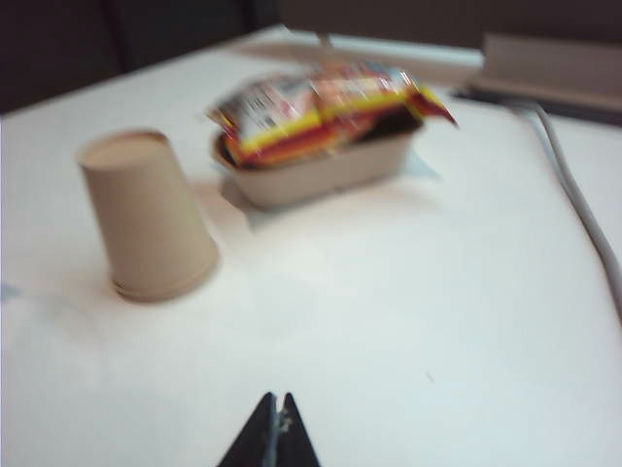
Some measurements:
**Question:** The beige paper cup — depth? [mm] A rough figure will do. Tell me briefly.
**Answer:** The depth is 277 mm.

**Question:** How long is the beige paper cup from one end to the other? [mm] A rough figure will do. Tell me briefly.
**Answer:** Looks like 110 mm.

